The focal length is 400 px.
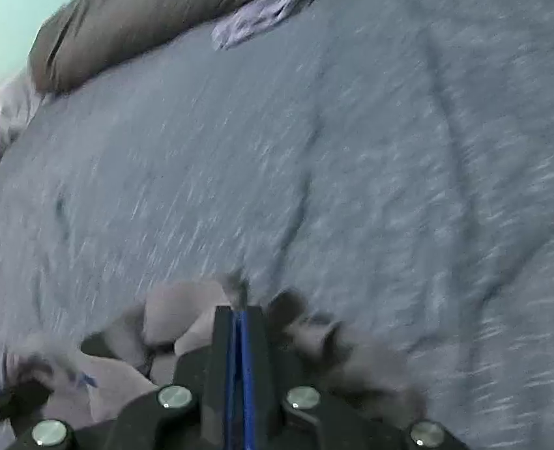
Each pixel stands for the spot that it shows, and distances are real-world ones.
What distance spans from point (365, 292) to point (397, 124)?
0.453 feet

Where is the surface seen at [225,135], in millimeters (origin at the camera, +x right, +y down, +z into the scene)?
(-50, -89, 390)

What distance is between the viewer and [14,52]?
1.287 m

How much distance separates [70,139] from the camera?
0.694 metres

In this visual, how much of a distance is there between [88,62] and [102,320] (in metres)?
0.837

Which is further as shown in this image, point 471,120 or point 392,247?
point 471,120

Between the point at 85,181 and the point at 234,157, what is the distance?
0.257m

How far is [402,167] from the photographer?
25.0cm

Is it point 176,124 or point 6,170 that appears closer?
point 176,124

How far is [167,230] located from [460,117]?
24.3cm

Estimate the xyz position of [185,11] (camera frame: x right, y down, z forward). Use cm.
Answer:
(-17.6, -43.2, 71.7)

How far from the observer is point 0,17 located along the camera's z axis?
116.0 centimetres

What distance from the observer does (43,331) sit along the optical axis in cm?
30.8

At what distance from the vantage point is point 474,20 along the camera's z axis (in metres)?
0.331

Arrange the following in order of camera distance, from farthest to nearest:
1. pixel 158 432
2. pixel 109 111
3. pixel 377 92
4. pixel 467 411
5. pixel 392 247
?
pixel 109 111 → pixel 377 92 → pixel 392 247 → pixel 467 411 → pixel 158 432

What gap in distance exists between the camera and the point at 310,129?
12.84 inches

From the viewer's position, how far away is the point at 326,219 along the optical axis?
0.252 meters

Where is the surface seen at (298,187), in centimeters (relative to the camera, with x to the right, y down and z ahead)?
(1.5, -2.6, 28.3)

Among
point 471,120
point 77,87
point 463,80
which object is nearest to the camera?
point 471,120

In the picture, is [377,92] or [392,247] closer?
[392,247]

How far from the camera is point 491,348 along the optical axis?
0.154m

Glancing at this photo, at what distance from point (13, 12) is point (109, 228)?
138.8 cm

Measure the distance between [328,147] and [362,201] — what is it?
7.0cm
